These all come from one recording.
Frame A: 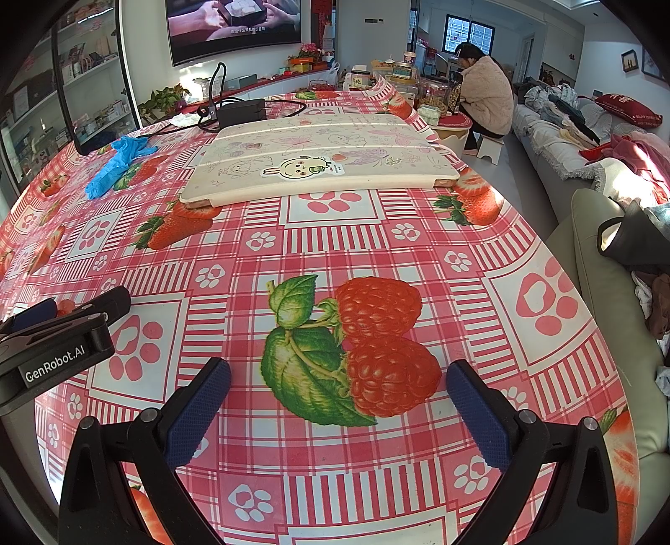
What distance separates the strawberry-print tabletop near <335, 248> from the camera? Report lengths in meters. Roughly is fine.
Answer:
~0.16 m
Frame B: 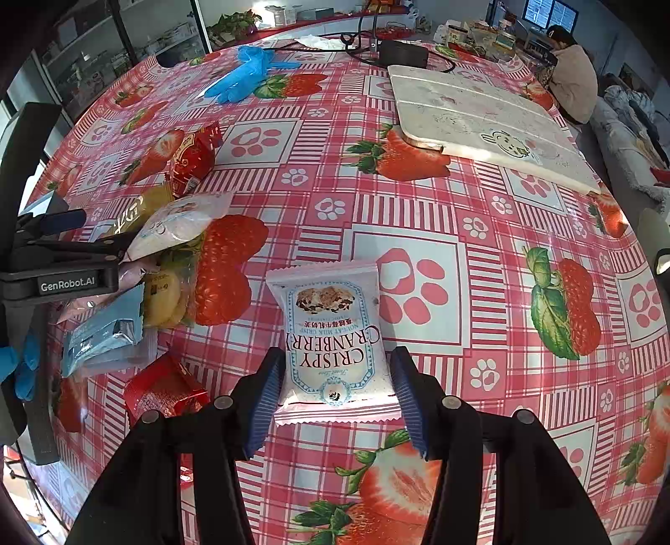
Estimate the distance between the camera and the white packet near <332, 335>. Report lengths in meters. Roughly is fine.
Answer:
~0.11 m
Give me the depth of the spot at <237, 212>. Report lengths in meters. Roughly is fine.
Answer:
~0.16 m
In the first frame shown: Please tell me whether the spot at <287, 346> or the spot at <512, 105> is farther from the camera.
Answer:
the spot at <512, 105>
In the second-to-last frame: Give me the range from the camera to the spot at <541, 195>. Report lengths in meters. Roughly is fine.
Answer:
~1.27 m
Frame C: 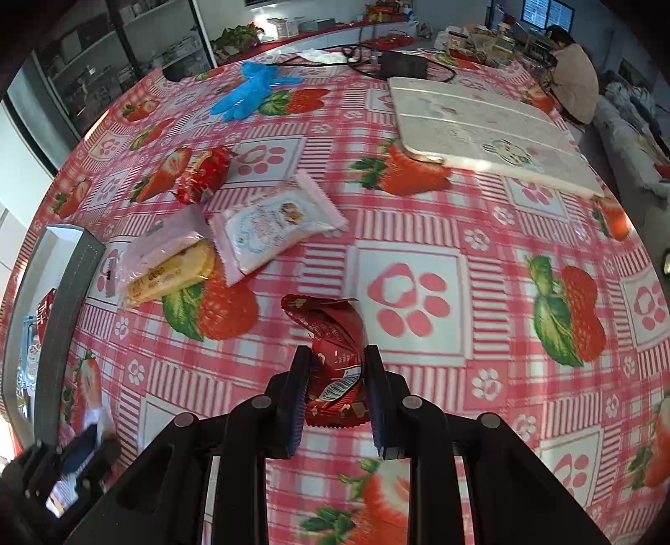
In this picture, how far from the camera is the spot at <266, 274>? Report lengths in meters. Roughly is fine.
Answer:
~0.15 m
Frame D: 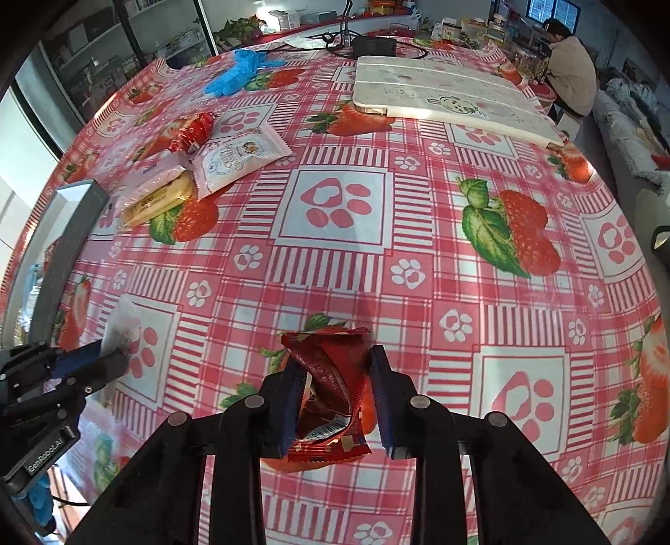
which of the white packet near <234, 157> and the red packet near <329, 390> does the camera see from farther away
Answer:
the white packet
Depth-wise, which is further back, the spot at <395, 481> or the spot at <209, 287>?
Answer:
the spot at <209, 287>
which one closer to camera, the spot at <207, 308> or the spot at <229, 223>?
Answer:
the spot at <207, 308>
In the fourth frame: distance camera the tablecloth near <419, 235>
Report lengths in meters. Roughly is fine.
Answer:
~0.15 m
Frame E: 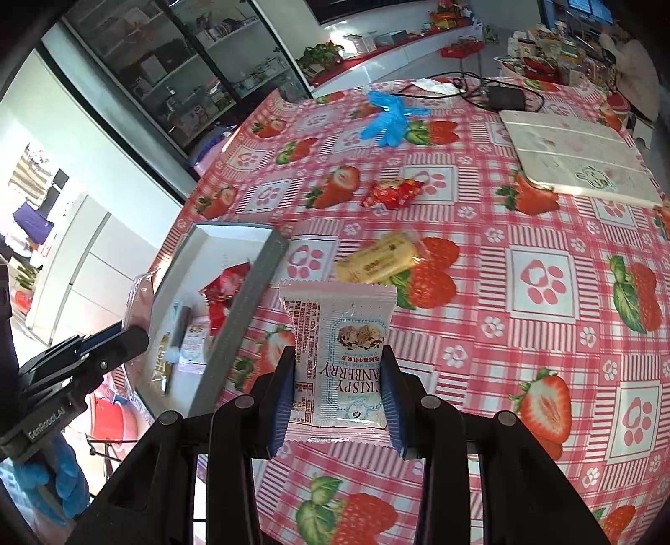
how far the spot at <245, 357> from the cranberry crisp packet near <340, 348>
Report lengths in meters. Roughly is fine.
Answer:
~0.20 m
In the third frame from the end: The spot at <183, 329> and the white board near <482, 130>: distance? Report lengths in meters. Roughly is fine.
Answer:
~0.30 m
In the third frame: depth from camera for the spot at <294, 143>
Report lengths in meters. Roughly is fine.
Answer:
~0.21 m
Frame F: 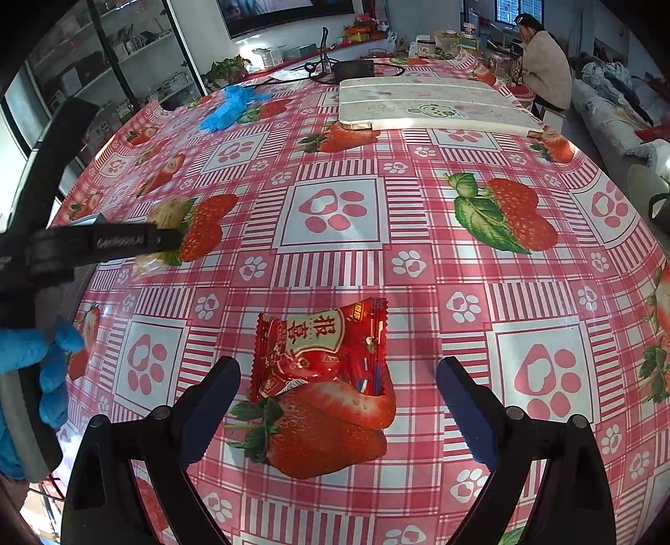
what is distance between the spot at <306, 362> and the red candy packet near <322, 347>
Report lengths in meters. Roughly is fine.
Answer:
~0.01 m
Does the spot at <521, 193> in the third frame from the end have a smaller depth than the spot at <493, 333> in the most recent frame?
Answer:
no
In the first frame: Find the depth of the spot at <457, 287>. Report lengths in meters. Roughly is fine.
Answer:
~0.14 m
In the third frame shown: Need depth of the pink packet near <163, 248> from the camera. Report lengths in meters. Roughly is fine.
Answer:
~0.14 m
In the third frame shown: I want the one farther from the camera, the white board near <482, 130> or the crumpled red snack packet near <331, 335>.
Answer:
the white board
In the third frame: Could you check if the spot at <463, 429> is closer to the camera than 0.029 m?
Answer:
no
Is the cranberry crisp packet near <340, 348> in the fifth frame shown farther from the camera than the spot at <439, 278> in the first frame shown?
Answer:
no
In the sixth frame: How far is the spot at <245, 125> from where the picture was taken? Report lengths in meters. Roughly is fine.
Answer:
~0.29 m
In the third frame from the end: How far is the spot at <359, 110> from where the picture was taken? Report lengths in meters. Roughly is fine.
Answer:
~0.20 m
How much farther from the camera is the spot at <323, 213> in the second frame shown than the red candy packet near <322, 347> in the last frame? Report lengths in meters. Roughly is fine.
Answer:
0.03 m
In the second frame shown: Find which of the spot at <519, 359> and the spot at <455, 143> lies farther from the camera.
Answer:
the spot at <455, 143>
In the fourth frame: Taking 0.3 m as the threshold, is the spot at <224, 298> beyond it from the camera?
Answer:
no
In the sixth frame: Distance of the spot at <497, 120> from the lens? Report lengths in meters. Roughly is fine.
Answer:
~0.20 m
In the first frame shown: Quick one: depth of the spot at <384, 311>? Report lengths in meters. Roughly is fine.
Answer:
~0.13 m
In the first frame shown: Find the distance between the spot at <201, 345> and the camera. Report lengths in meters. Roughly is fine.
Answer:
~0.12 m
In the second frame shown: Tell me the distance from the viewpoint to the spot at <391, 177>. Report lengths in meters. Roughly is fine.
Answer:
~0.17 m
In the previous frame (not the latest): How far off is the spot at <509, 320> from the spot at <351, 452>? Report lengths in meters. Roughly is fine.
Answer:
~0.17 m
